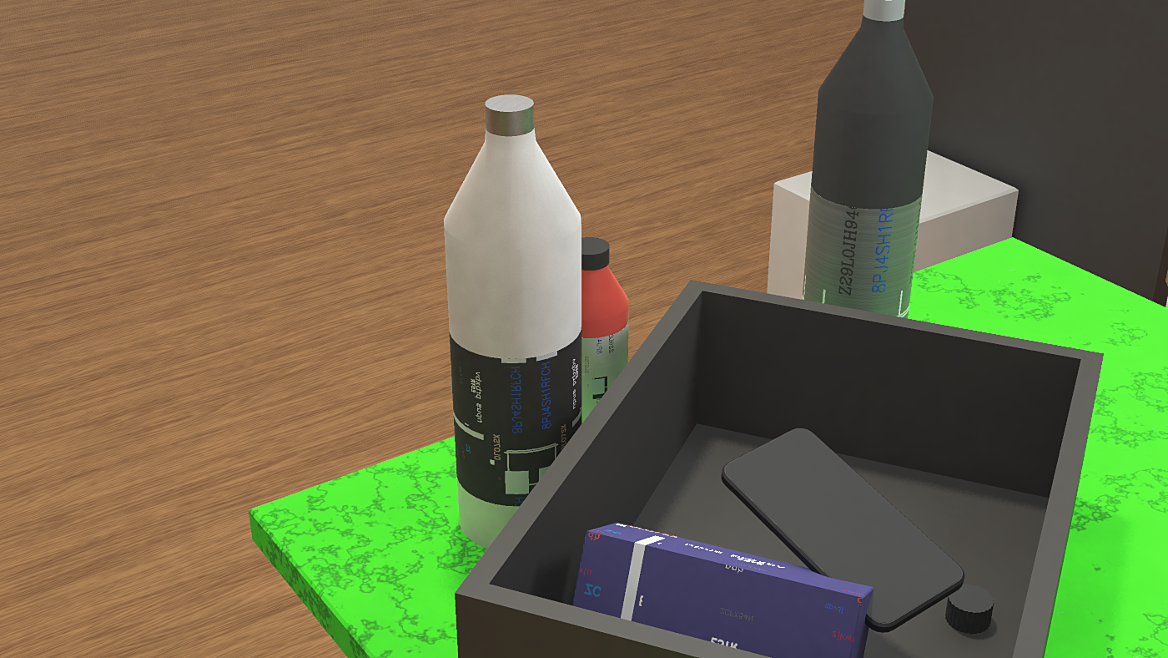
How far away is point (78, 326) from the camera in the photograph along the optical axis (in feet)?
8.54

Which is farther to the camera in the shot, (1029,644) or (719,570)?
(719,570)

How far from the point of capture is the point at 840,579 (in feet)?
2.86

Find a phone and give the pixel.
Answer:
(843, 526)

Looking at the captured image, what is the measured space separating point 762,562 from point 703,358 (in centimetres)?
28.5

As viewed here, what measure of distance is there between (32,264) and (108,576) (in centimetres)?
101.8

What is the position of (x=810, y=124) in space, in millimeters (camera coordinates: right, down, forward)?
(521, -471, 3444)

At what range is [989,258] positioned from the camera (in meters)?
1.43

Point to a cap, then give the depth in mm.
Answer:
[969,609], 949 mm

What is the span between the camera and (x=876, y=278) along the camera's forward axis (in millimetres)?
1189

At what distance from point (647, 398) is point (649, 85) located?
107.01 inches

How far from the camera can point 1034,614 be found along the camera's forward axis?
791 mm

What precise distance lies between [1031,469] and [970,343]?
0.11m

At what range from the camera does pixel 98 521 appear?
2.11 meters

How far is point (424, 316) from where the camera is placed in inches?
103.74

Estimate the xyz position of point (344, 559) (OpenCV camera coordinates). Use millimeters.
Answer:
(-164, 158, 1027)

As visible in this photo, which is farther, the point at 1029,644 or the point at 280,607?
the point at 280,607

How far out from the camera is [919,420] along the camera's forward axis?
1096 mm
